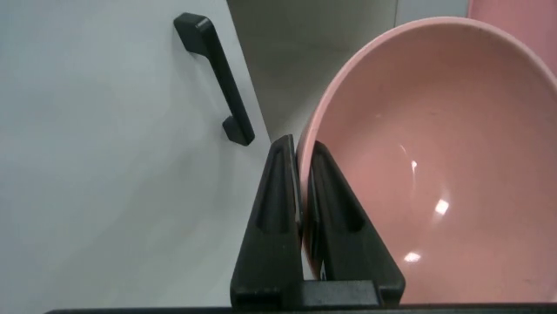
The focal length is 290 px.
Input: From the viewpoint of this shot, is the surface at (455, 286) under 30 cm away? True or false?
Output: true
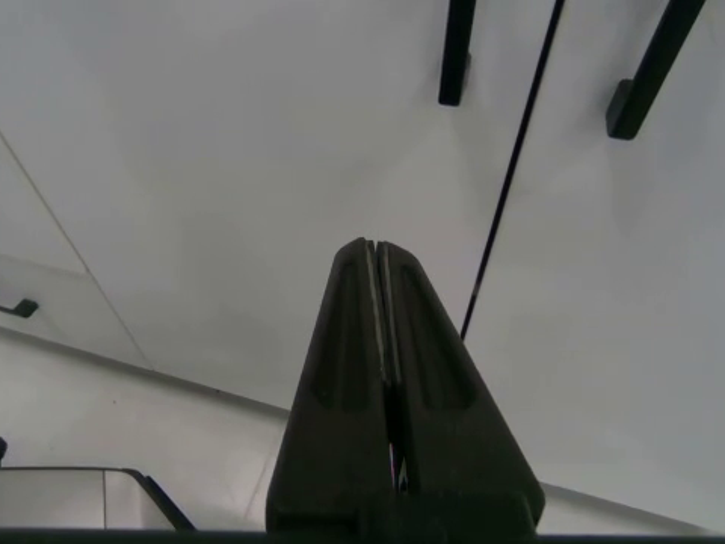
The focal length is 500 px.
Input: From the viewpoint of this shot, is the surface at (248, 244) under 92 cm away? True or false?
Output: true
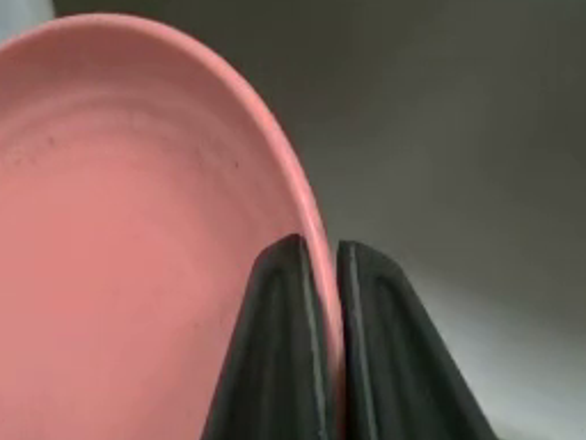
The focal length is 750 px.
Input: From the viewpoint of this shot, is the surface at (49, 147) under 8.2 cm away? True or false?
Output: false
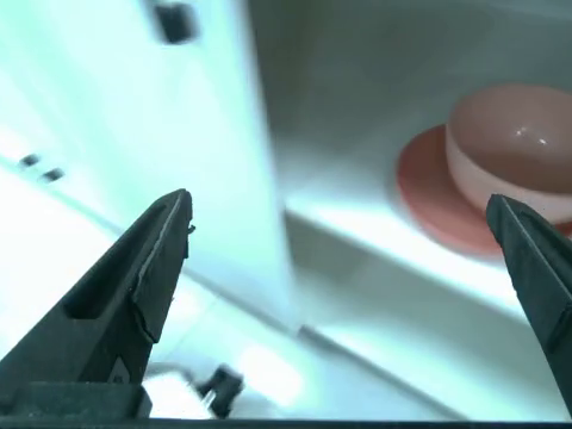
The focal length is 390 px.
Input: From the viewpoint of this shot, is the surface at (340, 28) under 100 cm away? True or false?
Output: true
